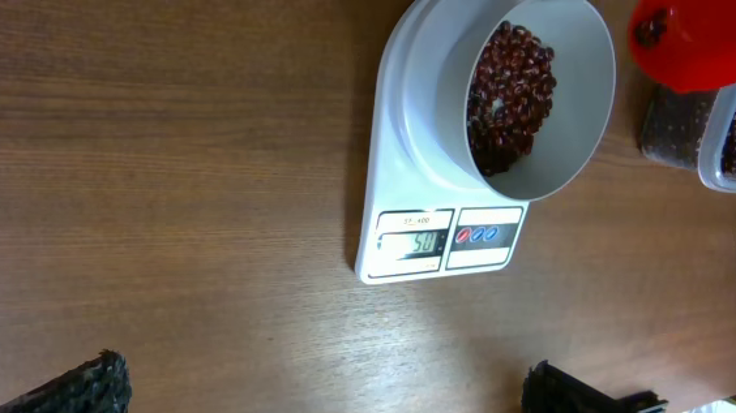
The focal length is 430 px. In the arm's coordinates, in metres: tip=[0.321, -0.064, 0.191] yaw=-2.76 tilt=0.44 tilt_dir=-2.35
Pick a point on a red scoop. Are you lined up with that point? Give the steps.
Red scoop: at (693, 59)
Going straight down, the gripper lands at: (209, 204)
Error right in the picture ≈ 0.208 m
Error up in the picture ≈ 0.085 m
Picture right, in the arm's axes = (cos(yaw), sin(yaw)) = (cos(-2.76), sin(-2.76)) = (-0.928, -0.372)
Picture up, in the arm's axes = (-sin(yaw), cos(yaw)) = (0.372, -0.928)
Move = error right * picture right + error up * picture up = 0.208 * (-0.928, -0.372) + 0.085 * (0.372, -0.928) = (-0.161, -0.156) m
Target = tip + move = (0.321, -0.064) + (-0.161, -0.156) = (0.160, -0.220) m
Length of the move = sqrt((-0.161)^2 + (-0.156)^2) = 0.224 m
Lined up (within 0.02 m)? 0.224 >= 0.02, so no
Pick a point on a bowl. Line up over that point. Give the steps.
Bowl: at (565, 24)
Going straight down, the gripper lands at: (209, 204)
Error right in the picture ≈ 0.211 m
Error up in the picture ≈ 0.112 m
Picture right, in the arm's axes = (cos(yaw), sin(yaw)) = (cos(-2.76), sin(-2.76)) = (-0.928, -0.372)
Picture up, in the arm's axes = (-sin(yaw), cos(yaw)) = (0.372, -0.928)
Move = error right * picture right + error up * picture up = 0.211 * (-0.928, -0.372) + 0.112 * (0.372, -0.928) = (-0.154, -0.182) m
Target = tip + move = (0.321, -0.064) + (-0.154, -0.182) = (0.167, -0.246) m
Length of the move = sqrt((-0.154)^2 + (-0.182)^2) = 0.238 m
Lined up before the move (within 0.02 m)? 0.238 >= 0.02, so no
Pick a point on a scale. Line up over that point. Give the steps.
Scale: at (441, 226)
Going straight down, the gripper lands at: (209, 204)
Error right in the picture ≈ 0.171 m
Error up in the picture ≈ -0.027 m
Picture right, in the arm's axes = (cos(yaw), sin(yaw)) = (cos(-2.76), sin(-2.76)) = (-0.928, -0.372)
Picture up, in the arm's axes = (-sin(yaw), cos(yaw)) = (0.372, -0.928)
Move = error right * picture right + error up * picture up = 0.171 * (-0.928, -0.372) + (-0.027) * (0.372, -0.928) = (-0.169, -0.039) m
Target = tip + move = (0.321, -0.064) + (-0.169, -0.039) = (0.152, -0.103) m
Length of the move = sqrt((-0.169)^2 + (-0.039)^2) = 0.173 m
Lined up before the move (within 0.02 m)? 0.173 >= 0.02, so no
